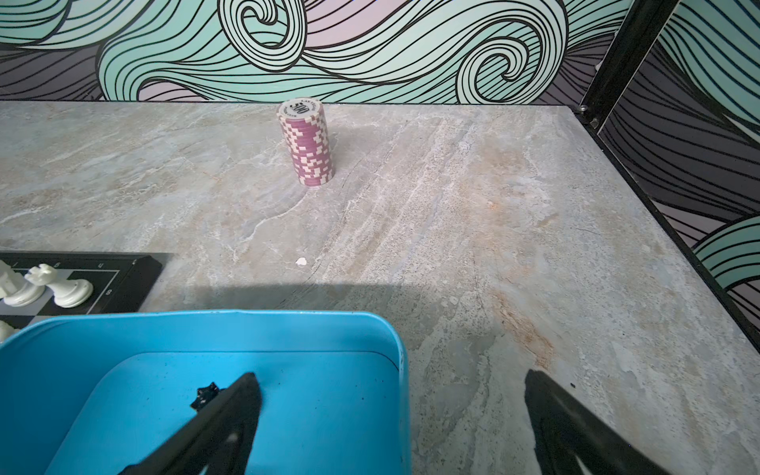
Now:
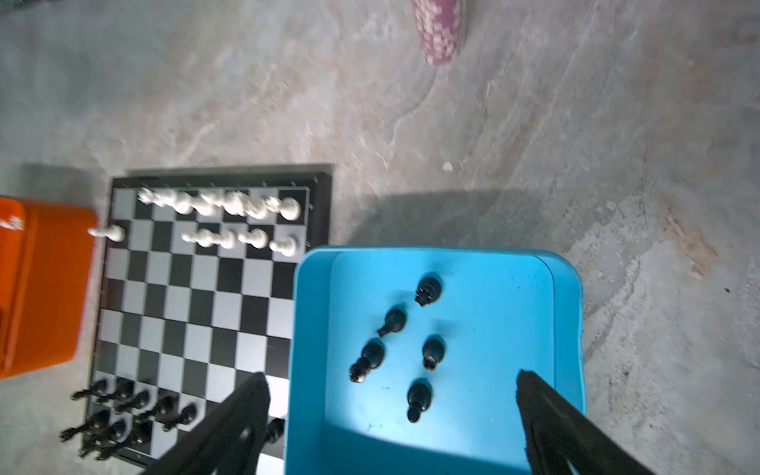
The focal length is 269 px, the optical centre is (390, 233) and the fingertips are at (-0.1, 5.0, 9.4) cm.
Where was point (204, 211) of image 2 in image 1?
out of view
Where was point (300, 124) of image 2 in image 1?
[152, 216]
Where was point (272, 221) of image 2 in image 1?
[35, 310]
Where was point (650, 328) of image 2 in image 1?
[517, 445]
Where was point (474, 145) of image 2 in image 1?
[330, 244]
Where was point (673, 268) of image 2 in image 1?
[519, 363]
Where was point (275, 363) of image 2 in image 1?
out of view
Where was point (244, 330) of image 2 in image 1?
out of view
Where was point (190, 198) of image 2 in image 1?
out of view
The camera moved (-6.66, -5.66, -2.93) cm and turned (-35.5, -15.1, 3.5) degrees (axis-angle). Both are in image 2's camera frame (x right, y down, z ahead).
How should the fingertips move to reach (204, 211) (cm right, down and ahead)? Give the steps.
Match in image 1: out of view, so can't triangulate
Depth ~ 26.6 cm
Right of the camera ~ -18.6 cm
Down from the camera ~ -2.0 cm
From the fingertips = (right, down, depth) - fingertips = (-18.6, -2.0, 26.6) - (-0.1, 5.0, 9.4) = (-18.5, -7.0, 17.2) cm
Is that point where the fingertips would close? no
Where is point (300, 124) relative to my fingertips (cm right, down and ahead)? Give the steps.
Match in image 1: (152, 216)
Lens distortion: small
With the camera's turn undone = (152, 216) rotated by (35.5, 15.1, -3.5) degrees = (215, 54)
Shift in x = 215 - 300 = -85 px
Pixels from centre = 215 - 390 = -175 px
Depth = (focal length * move right - pixels from centre * move ahead) / shift = (269 * (-6.66) - (-175) * (-2.93)) / (-85) = (-1791.54 - 512.75) / (-85) = -2304.29 / (-85) = 27.1 cm
Right of the camera ~ -9.1 cm
Down from the camera ~ -10.4 cm
From the fingertips = (right, down, depth) - fingertips = (-9.1, -10.4, 27.1) - (-0.1, 5.0, 9.4) = (-9.0, -15.4, 17.7) cm
Is that point where the fingertips would close? no
